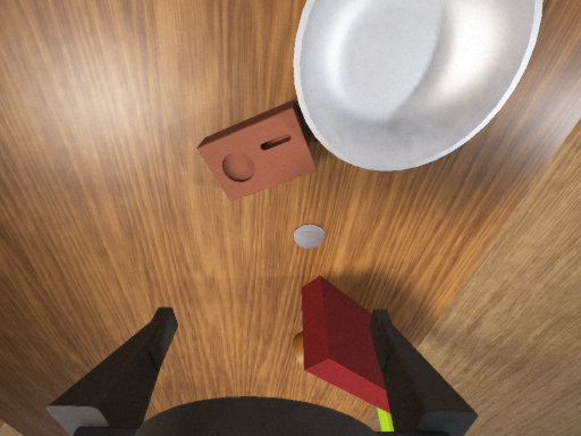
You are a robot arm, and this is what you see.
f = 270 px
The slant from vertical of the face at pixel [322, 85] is 48°.
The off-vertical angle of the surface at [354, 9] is 65°.
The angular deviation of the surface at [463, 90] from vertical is 47°.
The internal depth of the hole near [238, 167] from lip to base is 4 millimetres.
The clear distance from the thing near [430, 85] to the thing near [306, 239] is 72 millimetres.
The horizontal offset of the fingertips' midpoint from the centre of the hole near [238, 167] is 49 millimetres.
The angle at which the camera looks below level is 54°.
